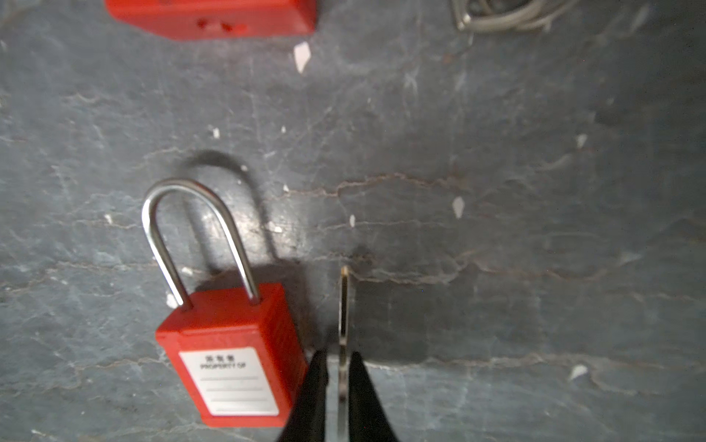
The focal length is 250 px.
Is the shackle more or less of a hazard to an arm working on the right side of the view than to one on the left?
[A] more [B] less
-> B
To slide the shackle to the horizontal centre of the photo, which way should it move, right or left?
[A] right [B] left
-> A
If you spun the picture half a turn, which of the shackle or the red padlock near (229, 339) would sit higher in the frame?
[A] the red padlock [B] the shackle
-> A
